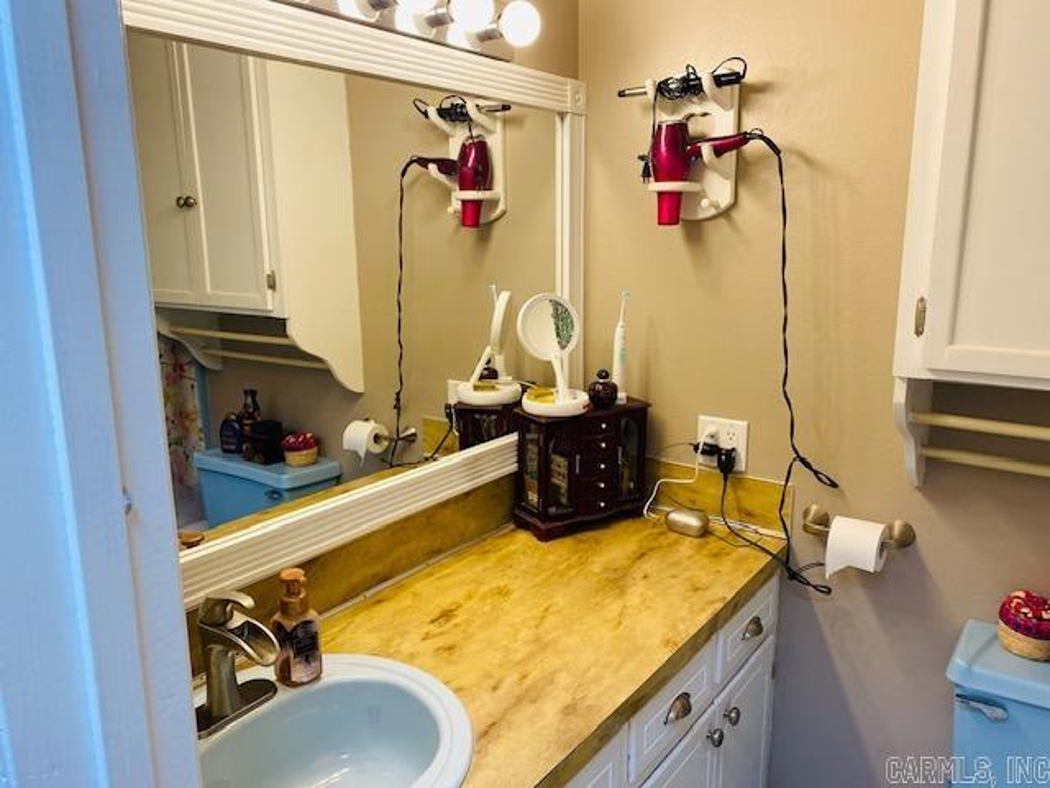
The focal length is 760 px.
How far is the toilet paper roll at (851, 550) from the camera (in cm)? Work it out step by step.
Edge pixels: (837, 515), (837, 573)
True span ≈ 11.0 cm
Apparent span = 573 − 515 = 58 px
Depth = focal length × true span ÷ apparent span = 760 × 11.0 ÷ 58 = 144.1 cm
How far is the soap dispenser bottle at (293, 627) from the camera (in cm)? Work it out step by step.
Edge pixels: (290, 567), (300, 686)
True span ≈ 16.7 cm
Apparent span = √((300 − 290)² + (686 − 567)²) = 119 px
Depth = focal length × true span ÷ apparent span = 760 × 16.7 ÷ 119 = 106.7 cm
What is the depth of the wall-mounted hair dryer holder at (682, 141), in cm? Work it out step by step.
Edge pixels: (686, 65), (686, 220)
True span ≈ 32.1 cm
Apparent span = 220 − 65 = 155 px
Depth = focal length × true span ÷ apparent span = 760 × 32.1 ÷ 155 = 157.4 cm
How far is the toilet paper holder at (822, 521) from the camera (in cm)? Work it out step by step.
Edge pixels: (802, 518), (915, 538)
True span ≈ 23.6 cm
Apparent span = √((915 − 802)² + (538 − 518)²) = 115 px
Depth = focal length × true span ÷ apparent span = 760 × 23.6 ÷ 115 = 156.0 cm
